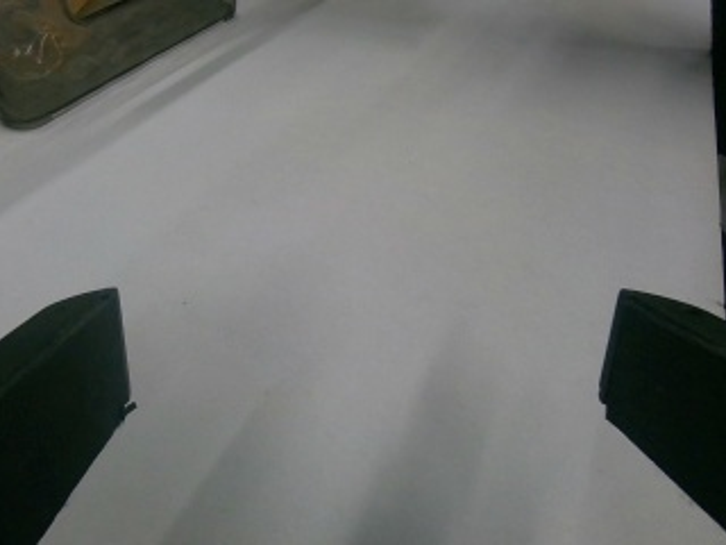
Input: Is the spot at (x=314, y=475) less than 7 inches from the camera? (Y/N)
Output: Y.
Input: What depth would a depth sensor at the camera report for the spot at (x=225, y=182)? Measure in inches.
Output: 7.4 inches.
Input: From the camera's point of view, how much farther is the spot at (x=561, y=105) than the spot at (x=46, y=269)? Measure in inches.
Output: 5.1 inches.
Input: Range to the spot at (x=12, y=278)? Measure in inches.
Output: 5.6 inches.
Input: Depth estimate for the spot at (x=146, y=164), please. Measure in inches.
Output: 7.3 inches.
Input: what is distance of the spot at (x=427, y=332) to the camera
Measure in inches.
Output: 6.4 inches.
